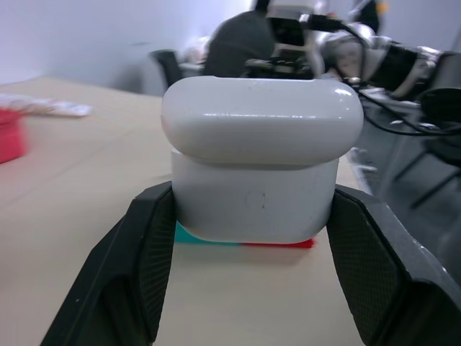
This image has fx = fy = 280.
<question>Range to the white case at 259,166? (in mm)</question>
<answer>Approx. 81 mm</answer>
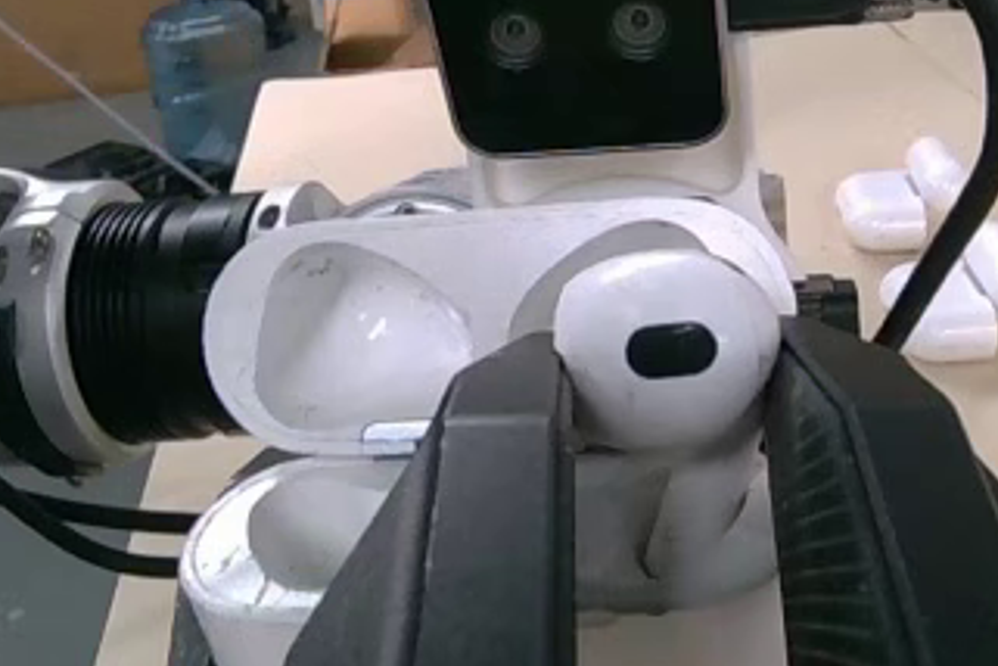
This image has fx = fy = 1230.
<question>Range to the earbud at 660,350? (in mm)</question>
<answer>Approx. 96 mm</answer>
